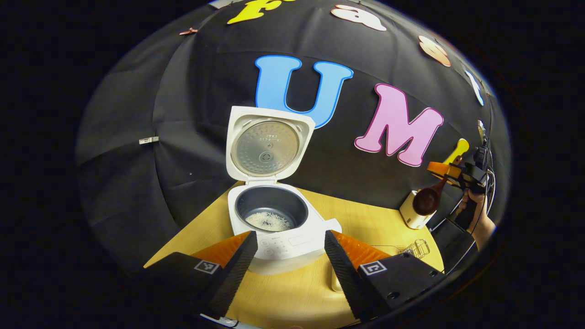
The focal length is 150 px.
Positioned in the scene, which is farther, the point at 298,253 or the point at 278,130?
the point at 278,130

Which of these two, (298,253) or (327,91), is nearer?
(298,253)

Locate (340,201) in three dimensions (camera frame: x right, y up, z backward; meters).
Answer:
(0.253, -0.199, -0.733)

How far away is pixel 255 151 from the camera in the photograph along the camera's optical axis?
0.405 m

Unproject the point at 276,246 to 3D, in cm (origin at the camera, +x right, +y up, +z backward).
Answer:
(-2.8, -15.6, -22.6)

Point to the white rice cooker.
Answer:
(279,228)

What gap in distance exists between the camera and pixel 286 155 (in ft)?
1.496

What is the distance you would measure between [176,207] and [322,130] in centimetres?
87.8

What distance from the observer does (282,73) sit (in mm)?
407

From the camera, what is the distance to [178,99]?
459 millimetres

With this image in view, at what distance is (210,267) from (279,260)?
17.8 centimetres

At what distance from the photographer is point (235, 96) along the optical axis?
0.485 metres

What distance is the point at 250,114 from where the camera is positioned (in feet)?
1.047

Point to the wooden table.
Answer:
(293, 297)

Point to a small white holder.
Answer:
[413, 217]

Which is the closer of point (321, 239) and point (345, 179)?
point (321, 239)

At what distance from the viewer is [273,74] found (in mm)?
412

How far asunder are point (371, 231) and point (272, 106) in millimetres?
721

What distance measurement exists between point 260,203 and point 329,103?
45.7 centimetres

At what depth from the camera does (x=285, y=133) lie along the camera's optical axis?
403mm
